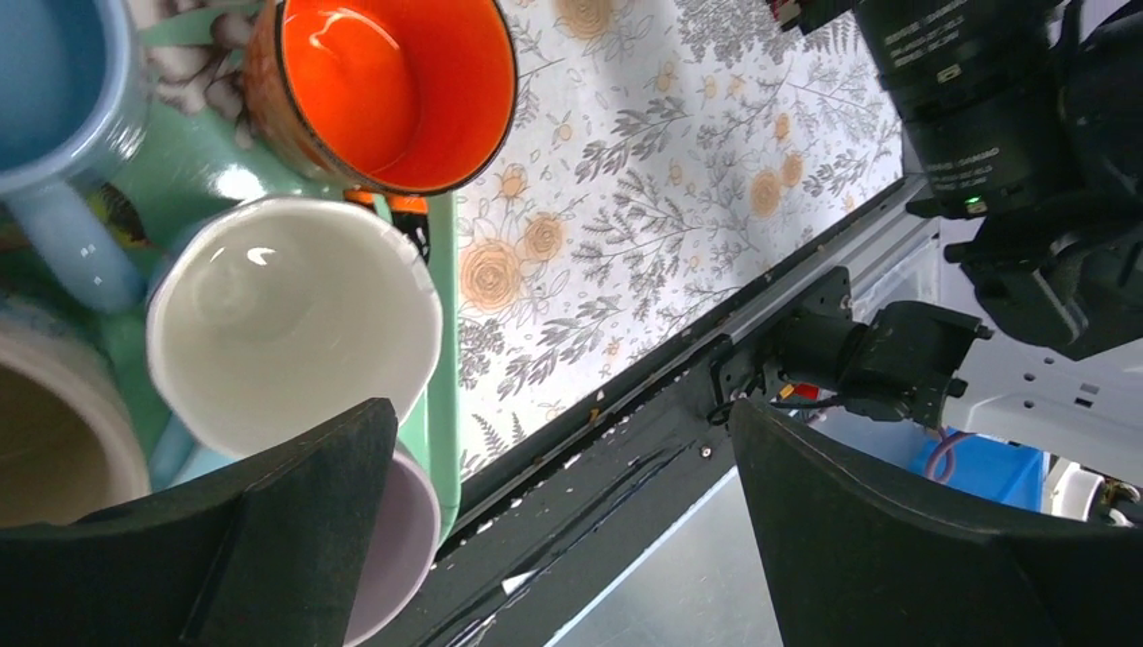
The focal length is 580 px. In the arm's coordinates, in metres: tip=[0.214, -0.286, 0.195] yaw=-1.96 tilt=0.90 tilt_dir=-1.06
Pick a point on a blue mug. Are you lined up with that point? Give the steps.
Blue mug: pixel (73, 81)
Going straight down, the gripper lands at: (447, 351)
Error right in the image ~ -0.092 m
Error up in the image ~ 0.093 m
Image right, in the arm's axes = (cos(yaw), sin(yaw)) = (cos(-1.96), sin(-1.96)) = (-0.379, -0.925)
Image up, in the arm's axes = (-sin(yaw), cos(yaw)) = (0.925, -0.379)
Move = error right * image right + error up * image up = -0.092 * (-0.379, -0.925) + 0.093 * (0.925, -0.379) = (0.121, 0.050) m
New position = tip + move = (0.214, -0.286) + (0.121, 0.050) = (0.335, -0.236) m
Distance to move = sqrt(0.121**2 + 0.050**2) = 0.131 m
Lined up (within 0.02 m)? 0.131 >= 0.02, so no
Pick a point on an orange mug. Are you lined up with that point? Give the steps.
Orange mug: pixel (379, 77)
Going straight down, the gripper lands at: (447, 351)
Error right in the image ~ 0.019 m, ignoring height (the point only appears left of the landing spot because of the viewpoint)
Error up in the image ~ 0.108 m
Image right, in the arm's axes = (cos(yaw), sin(yaw)) = (cos(-1.96), sin(-1.96)) = (-0.379, -0.925)
Image up, in the arm's axes = (-sin(yaw), cos(yaw)) = (0.925, -0.379)
Move = error right * image right + error up * image up = 0.019 * (-0.379, -0.925) + 0.108 * (0.925, -0.379) = (0.093, -0.059) m
New position = tip + move = (0.214, -0.286) + (0.093, -0.059) = (0.307, -0.345) m
Distance to move = sqrt(0.093**2 + (-0.059)**2) = 0.110 m
Lined up (within 0.02 m)? 0.110 >= 0.02, so no
